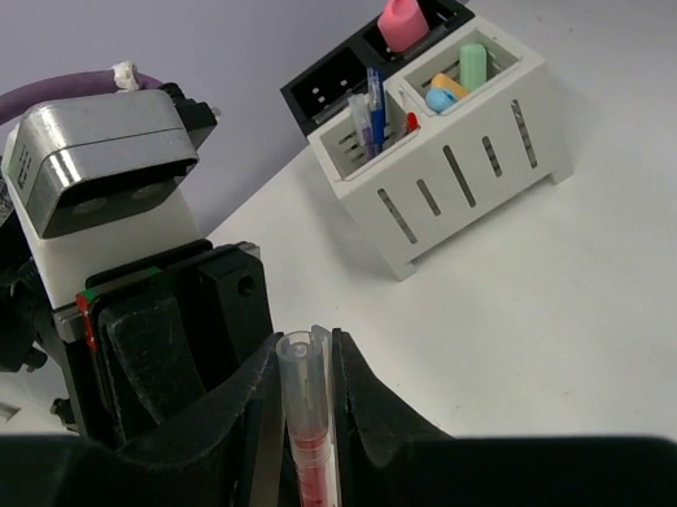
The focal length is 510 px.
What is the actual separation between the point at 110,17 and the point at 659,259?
0.58 meters

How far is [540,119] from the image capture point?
0.42 meters

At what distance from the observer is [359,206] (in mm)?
429

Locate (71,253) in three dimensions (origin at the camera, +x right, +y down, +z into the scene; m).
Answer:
(-0.085, 0.000, 0.161)

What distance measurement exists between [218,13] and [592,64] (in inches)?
16.46

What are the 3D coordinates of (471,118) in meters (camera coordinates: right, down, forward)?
(0.103, -0.105, 0.406)

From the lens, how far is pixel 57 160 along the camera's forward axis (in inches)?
4.98

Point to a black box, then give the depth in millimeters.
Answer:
(324,87), 565 millimeters

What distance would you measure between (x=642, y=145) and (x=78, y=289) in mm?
475

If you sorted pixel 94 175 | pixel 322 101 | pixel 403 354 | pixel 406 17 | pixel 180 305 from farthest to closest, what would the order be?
pixel 322 101
pixel 406 17
pixel 403 354
pixel 180 305
pixel 94 175

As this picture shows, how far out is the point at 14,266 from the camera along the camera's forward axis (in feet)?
0.67

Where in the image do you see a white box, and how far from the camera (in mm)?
(480, 158), 435 mm

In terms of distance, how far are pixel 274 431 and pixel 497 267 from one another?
1.281 ft

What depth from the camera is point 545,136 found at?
440mm

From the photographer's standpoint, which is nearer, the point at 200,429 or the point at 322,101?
the point at 200,429

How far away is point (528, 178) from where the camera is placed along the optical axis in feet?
1.53

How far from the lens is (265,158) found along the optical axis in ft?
2.41

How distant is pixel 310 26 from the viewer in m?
0.67

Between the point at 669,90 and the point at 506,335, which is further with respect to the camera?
the point at 669,90
